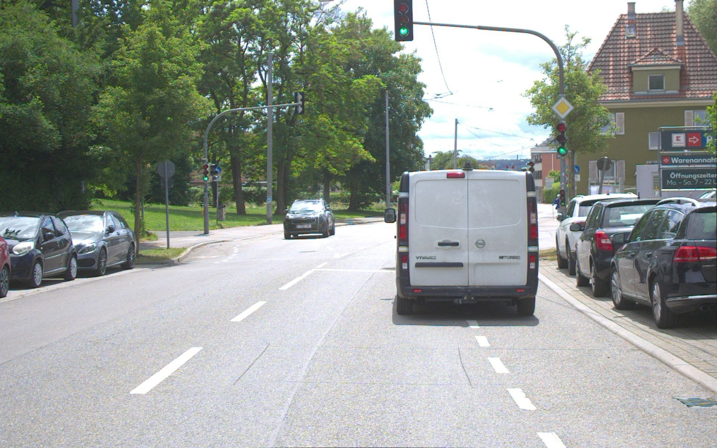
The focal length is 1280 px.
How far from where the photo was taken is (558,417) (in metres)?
9.18

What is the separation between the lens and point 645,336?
14.3 meters

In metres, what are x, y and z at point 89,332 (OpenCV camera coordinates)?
(-3.12, 1.32, 14.99)

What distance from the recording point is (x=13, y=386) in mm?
10418

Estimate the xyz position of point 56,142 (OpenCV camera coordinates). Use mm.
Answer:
(-7791, -1975, 33245)

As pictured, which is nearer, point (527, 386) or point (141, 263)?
point (527, 386)

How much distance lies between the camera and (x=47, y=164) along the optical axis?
1445 inches

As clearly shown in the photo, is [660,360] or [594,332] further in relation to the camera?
[594,332]

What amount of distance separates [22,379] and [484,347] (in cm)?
494

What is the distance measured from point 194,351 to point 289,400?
3124mm

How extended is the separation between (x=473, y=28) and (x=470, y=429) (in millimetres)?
23933

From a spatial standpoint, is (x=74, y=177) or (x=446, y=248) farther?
(x=74, y=177)

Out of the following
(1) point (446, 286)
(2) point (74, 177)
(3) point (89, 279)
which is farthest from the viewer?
(2) point (74, 177)

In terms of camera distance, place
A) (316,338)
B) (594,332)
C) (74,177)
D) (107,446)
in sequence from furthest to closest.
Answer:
(74,177), (594,332), (316,338), (107,446)

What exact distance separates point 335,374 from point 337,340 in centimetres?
265

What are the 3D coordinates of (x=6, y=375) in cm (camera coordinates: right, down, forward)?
(-308, 136, 1128)

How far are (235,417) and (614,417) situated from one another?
2.70 meters

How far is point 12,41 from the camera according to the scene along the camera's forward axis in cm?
3388

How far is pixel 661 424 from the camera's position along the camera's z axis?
351 inches

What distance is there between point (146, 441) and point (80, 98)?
2846cm

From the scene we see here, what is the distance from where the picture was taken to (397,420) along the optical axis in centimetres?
904

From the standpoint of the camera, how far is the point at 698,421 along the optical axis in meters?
9.03

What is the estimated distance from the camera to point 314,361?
39.9 ft
